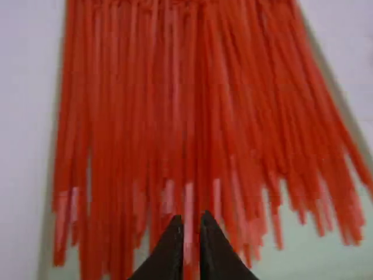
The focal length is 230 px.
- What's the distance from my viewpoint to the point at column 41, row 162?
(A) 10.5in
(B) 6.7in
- B
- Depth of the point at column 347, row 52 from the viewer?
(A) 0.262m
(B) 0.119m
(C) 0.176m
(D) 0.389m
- A
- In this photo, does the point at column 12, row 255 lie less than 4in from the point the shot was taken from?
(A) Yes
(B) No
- B
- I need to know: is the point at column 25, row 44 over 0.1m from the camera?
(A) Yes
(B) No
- A
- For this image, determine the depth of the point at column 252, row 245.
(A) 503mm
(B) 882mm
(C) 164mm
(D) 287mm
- C
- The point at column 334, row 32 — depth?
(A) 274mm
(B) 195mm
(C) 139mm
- A
